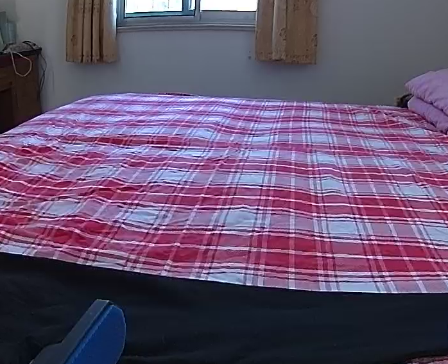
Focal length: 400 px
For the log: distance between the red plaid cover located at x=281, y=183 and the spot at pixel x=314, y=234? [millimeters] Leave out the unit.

192

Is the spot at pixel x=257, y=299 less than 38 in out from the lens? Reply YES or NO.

YES.

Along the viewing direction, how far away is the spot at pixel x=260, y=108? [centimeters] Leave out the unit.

144.5

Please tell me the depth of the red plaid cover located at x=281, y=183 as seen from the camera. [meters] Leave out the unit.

0.755

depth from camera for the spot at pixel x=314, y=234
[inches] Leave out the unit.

22.9

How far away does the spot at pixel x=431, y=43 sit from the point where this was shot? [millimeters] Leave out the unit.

2083

